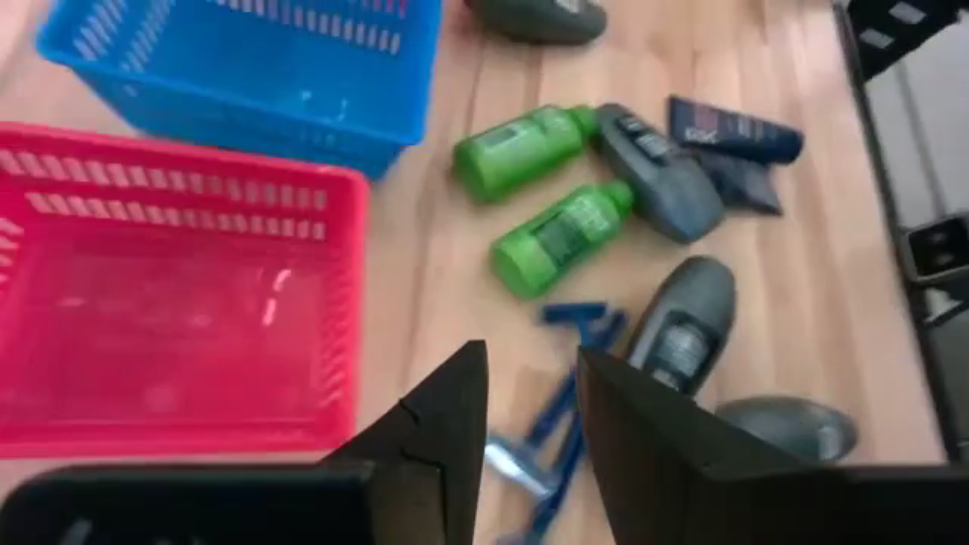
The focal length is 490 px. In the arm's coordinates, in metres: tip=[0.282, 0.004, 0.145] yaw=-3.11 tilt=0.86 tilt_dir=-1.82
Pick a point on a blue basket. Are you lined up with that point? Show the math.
Blue basket: at (288, 77)
Going straight down, the gripper lands at: (429, 440)
Error right in the picture ~ -0.090 m
Error up in the picture ~ 0.188 m
Picture right, in the arm's axes = (cos(yaw), sin(yaw)) = (cos(-3.11), sin(-3.11)) = (-1.000, -0.032)
Picture up, in the arm's axes = (-sin(yaw), cos(yaw)) = (0.032, -1.000)
Move = error right * picture right + error up * picture up = -0.090 * (-1.000, -0.032) + 0.188 * (0.032, -1.000) = (0.096, -0.185) m
New position = tip + move = (0.282, 0.004) + (0.096, -0.185) = (0.378, -0.181) m
Distance to move = sqrt(0.096**2 + (-0.185)**2) = 0.208 m
Lined up (within 0.02 m)? 0.208 >= 0.02, so no
